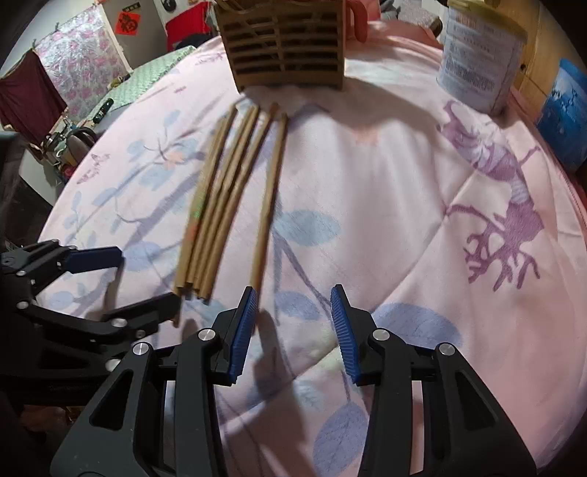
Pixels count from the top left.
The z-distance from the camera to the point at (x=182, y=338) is 124 millimeters.
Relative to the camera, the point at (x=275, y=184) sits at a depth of 171 millimeters.
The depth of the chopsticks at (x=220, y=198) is 168 millimeters.
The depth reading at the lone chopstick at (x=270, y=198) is 166 millimeters.
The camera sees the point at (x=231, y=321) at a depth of 86 millimeters.
